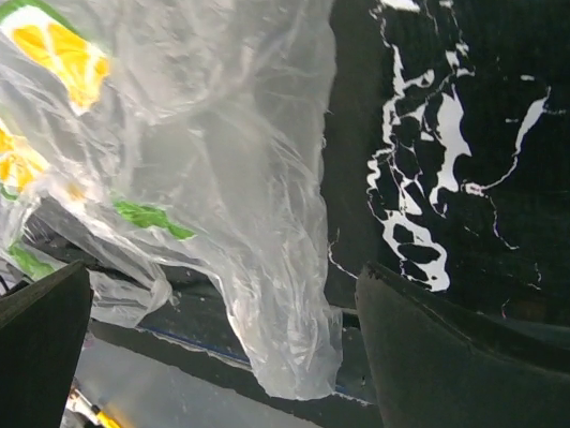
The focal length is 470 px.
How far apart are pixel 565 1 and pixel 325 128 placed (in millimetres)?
88

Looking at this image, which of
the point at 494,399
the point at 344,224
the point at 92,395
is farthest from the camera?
the point at 92,395

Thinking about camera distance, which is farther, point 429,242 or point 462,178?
point 429,242

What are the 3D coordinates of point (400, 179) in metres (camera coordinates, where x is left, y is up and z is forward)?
(-0.045, 0.014, 0.190)

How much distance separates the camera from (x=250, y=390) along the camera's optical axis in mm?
402

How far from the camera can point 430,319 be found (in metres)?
0.100

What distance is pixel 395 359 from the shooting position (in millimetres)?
118

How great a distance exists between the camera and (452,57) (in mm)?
151

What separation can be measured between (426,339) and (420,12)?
0.332ft

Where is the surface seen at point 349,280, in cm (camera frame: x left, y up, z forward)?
(-3.2, -3.4, 24.4)

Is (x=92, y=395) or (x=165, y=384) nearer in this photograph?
(x=165, y=384)

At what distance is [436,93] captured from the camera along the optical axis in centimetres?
16.1

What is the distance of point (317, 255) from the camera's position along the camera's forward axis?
20.9cm

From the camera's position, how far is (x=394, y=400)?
119 mm

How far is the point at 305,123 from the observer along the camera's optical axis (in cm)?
18.5

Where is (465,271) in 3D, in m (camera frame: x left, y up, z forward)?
(-0.073, -0.024, 0.201)

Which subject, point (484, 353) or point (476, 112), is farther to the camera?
point (476, 112)

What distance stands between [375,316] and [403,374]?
22 millimetres

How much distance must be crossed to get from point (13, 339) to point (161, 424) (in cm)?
67.1

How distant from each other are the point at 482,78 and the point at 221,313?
0.258 metres

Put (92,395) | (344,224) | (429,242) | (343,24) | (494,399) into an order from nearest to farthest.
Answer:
(494,399)
(343,24)
(429,242)
(344,224)
(92,395)

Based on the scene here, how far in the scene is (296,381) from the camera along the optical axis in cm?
24.5

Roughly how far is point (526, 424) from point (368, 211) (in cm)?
14.3
